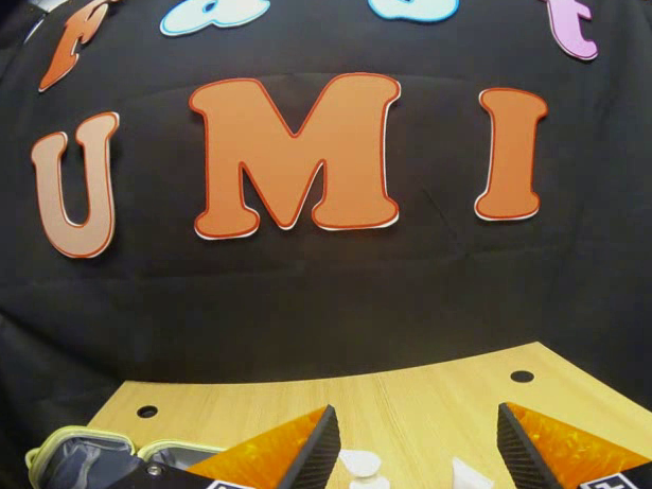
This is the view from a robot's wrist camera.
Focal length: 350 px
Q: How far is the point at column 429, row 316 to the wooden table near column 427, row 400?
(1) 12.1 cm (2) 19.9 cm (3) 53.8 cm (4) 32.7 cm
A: (2) 19.9 cm
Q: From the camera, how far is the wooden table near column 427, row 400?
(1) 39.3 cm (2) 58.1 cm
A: (2) 58.1 cm
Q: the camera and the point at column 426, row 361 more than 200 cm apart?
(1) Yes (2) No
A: (2) No
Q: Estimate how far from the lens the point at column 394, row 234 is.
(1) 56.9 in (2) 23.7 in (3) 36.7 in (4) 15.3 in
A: (2) 23.7 in
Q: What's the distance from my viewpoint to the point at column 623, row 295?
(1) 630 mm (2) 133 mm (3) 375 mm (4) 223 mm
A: (1) 630 mm
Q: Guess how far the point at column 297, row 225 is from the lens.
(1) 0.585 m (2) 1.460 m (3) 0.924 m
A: (1) 0.585 m
